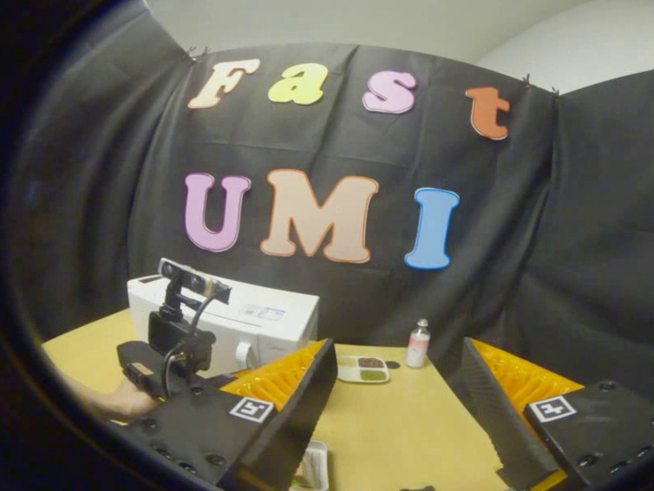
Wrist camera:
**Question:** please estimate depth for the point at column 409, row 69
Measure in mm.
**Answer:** About 787 millimeters

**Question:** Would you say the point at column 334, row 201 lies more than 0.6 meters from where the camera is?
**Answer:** Yes

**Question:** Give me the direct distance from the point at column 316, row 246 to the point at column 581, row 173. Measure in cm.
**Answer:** About 100.3 centimeters

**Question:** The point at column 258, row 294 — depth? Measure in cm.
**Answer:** About 72.5 centimeters

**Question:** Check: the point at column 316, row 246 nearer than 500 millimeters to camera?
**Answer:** No

